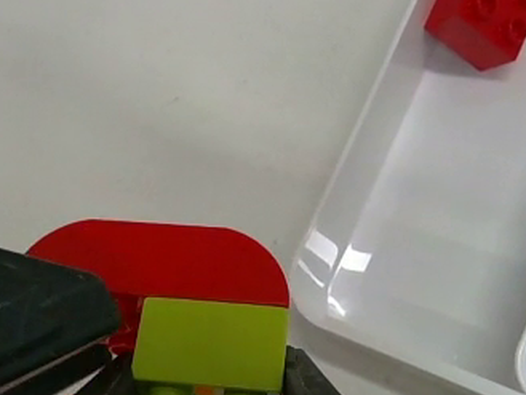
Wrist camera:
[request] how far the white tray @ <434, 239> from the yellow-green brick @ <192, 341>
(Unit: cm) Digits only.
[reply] 14.1
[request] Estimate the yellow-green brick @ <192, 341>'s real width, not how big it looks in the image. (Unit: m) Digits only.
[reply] 0.018
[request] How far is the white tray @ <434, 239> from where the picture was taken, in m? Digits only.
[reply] 0.240
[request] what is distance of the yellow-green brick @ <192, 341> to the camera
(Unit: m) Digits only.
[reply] 0.131
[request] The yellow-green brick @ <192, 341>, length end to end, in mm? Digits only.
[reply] 31
